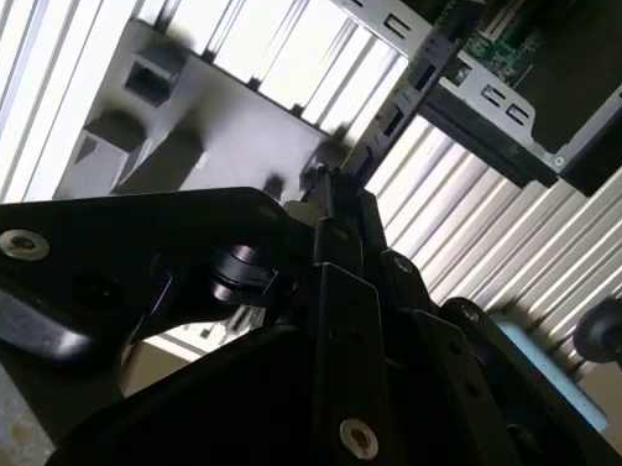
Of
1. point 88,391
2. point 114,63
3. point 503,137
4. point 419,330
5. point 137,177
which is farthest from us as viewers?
point 114,63

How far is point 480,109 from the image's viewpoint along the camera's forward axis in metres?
0.217

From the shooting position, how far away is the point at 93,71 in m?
0.377

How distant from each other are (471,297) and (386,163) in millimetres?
166

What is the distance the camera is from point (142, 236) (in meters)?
0.084

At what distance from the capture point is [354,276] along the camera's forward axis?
0.100 m

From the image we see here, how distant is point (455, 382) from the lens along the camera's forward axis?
8.0cm

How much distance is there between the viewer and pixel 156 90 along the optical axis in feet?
1.183

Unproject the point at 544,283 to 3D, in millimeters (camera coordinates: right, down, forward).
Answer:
(226, 49, 463)

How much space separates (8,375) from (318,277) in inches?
2.05

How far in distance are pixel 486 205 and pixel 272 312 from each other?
14.04 inches

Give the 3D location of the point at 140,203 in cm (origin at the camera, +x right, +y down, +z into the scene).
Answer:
(-3.2, -0.6, 9.2)

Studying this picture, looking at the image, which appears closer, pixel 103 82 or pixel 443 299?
pixel 103 82

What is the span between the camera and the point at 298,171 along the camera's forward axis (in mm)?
407

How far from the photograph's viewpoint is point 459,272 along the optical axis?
1.503 feet

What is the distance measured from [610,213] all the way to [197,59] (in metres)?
0.375

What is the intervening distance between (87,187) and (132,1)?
0.156 meters

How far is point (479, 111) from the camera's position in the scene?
21.8cm

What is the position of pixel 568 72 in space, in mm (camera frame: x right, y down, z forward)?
(152, -95, 281)

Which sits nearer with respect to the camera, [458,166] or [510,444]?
[510,444]

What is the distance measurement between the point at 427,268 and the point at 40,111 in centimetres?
35.6

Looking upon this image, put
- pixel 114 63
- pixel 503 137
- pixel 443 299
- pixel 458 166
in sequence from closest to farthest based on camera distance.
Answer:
pixel 503 137 → pixel 114 63 → pixel 458 166 → pixel 443 299

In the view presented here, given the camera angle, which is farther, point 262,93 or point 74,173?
point 74,173
